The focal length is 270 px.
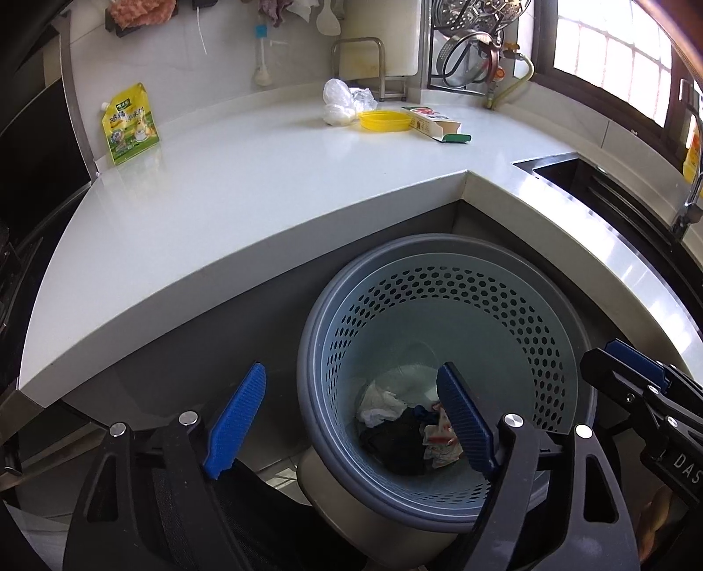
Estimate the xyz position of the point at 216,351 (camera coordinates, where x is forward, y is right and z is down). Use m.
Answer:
(0.204, -0.114, 0.048)

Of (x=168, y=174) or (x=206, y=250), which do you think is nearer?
(x=206, y=250)

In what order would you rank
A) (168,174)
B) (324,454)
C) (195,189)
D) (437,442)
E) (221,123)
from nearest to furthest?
(324,454), (195,189), (168,174), (437,442), (221,123)

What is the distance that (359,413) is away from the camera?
38.8 cm

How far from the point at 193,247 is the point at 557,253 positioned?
0.304 m

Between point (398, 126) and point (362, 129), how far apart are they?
5.0 centimetres

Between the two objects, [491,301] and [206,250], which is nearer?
[206,250]

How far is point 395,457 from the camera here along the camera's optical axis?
330mm

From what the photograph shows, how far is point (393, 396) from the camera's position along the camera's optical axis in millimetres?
401

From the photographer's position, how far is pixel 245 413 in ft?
0.288

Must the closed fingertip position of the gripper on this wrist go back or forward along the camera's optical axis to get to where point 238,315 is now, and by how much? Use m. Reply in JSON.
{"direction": "forward", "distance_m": 0.068}

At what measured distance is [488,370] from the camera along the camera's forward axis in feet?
1.091

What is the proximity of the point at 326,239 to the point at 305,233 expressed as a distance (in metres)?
0.021

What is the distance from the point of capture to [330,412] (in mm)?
175

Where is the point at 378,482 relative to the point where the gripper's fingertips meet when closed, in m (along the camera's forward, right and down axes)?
(0.020, 0.018, 0.094)

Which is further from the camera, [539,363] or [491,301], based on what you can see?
[491,301]

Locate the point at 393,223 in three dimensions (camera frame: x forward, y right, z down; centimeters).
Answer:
(23.2, 3.7, -6.3)

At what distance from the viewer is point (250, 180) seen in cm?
22.4

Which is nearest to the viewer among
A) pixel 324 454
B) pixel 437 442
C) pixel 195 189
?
pixel 324 454

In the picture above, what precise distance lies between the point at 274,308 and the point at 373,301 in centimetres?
10.8

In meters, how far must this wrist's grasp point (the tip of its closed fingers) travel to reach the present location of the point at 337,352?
0.126

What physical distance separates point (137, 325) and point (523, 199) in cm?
33.8

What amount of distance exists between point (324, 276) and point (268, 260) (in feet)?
0.213

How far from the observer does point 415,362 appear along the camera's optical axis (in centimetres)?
43.0

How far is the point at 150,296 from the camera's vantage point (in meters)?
0.136

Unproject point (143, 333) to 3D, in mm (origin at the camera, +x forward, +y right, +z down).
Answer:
(147, -146, 27)

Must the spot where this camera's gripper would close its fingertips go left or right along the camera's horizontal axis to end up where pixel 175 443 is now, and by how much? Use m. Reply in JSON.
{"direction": "left", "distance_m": 0.049}
